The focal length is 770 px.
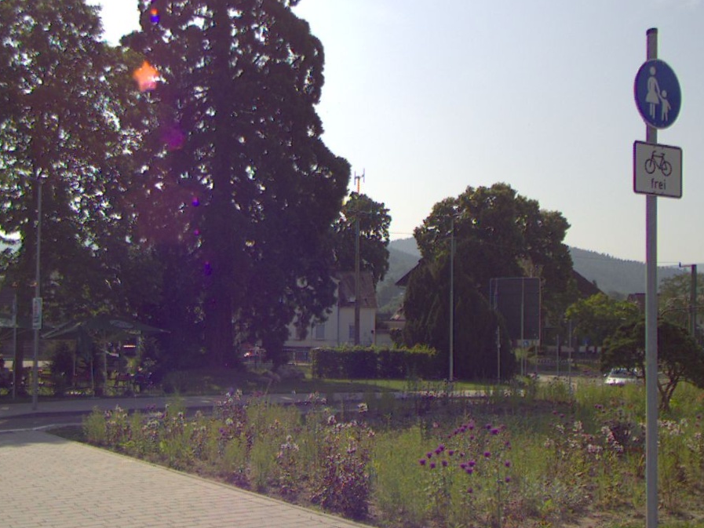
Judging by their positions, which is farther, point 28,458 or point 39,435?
point 39,435

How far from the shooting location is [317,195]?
42366mm

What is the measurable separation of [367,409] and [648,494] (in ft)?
27.4

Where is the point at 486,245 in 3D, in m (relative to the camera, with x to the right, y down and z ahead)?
(13.42, -1.73, 83.57)

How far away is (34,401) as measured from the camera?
2027cm

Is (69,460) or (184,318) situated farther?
(184,318)

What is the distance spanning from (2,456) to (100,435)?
9.71 feet

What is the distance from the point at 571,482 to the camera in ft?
25.1

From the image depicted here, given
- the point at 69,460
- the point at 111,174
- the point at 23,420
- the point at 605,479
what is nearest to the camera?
the point at 605,479

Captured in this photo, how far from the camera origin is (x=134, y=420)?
13007 mm

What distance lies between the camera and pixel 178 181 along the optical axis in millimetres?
37680

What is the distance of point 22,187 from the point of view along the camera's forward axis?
27.7 m

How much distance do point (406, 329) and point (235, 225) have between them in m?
17.0

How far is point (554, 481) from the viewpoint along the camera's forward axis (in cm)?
764

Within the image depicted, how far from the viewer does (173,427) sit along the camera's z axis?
11983mm

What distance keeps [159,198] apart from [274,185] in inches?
249

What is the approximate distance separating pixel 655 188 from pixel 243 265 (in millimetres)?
34290

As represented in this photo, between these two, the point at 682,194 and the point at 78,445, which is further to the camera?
the point at 78,445

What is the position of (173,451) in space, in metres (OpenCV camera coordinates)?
(-2.63, 2.64, 10.99)

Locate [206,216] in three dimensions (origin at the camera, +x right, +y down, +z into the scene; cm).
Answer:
(-722, -227, 3795)

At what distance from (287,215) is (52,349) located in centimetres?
1407

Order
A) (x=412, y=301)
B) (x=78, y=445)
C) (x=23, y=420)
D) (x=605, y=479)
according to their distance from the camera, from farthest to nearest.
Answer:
(x=412, y=301) → (x=23, y=420) → (x=78, y=445) → (x=605, y=479)

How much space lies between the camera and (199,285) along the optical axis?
127ft
